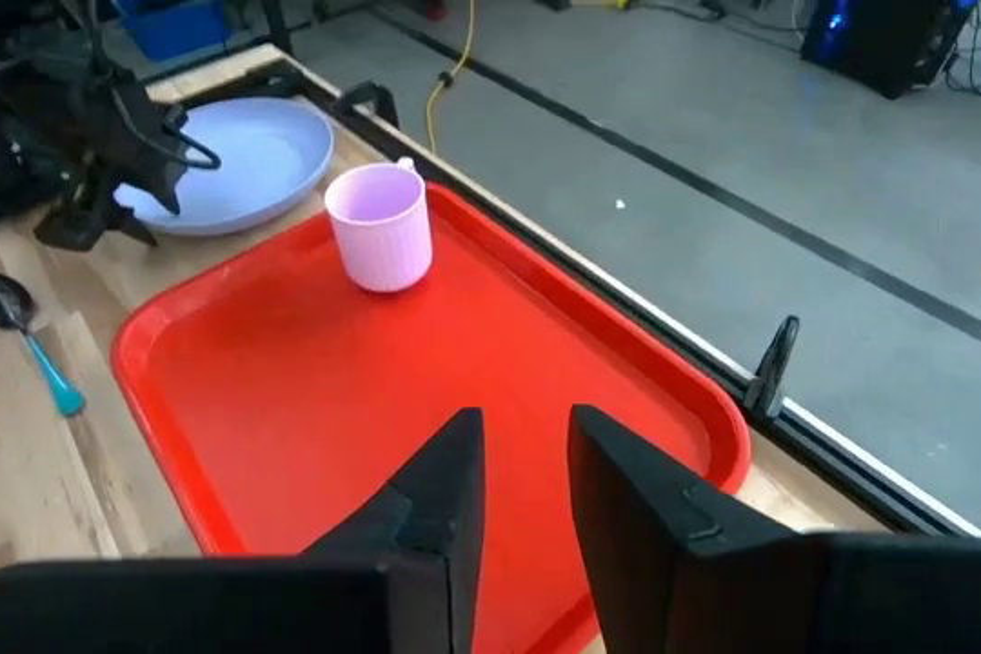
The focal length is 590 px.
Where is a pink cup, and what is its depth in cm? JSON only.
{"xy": [376, 202], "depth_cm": 53.7}
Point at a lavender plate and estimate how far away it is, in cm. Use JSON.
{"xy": [267, 135], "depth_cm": 73.4}
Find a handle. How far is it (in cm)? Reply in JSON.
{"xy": [66, 396], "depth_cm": 48.6}
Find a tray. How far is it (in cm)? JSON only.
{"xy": [297, 375], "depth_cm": 49.3}
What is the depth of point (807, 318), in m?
1.655
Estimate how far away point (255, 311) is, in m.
0.543
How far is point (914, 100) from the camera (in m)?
2.374
